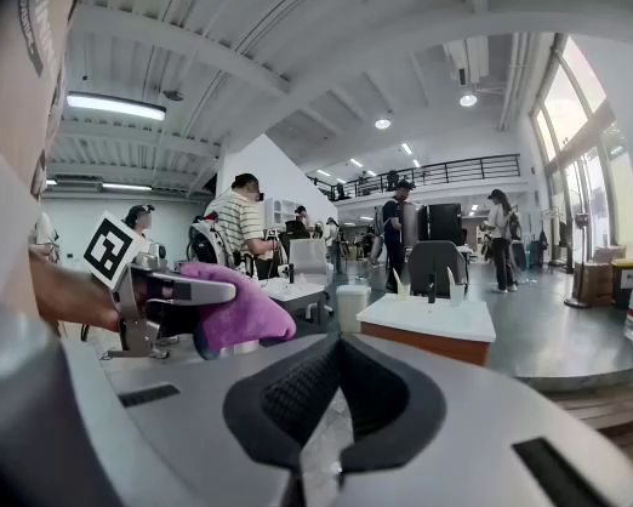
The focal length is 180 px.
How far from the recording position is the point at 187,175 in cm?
396.4

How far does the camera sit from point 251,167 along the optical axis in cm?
379.5

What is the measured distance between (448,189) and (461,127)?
236.7cm

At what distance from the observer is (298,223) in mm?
2445

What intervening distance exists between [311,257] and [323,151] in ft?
22.36

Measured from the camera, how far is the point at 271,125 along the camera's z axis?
6.777ft

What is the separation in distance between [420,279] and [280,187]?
402.6cm

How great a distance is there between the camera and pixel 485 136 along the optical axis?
3.92 m

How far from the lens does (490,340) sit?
47.4 cm

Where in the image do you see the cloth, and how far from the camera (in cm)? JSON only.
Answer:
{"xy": [245, 308], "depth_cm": 22.5}

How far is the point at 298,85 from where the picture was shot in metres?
1.46

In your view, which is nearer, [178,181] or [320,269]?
[320,269]

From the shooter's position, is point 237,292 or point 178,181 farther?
point 178,181

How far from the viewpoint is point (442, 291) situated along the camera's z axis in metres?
1.20

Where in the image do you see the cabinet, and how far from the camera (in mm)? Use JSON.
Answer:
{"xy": [427, 332], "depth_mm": 652}

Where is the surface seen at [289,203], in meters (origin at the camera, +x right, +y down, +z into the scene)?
(-0.692, -1.244, 4.464)

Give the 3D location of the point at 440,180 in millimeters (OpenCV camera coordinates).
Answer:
(4378, -2622, 5340)

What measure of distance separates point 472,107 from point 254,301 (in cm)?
807.9

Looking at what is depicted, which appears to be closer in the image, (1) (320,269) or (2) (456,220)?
(2) (456,220)
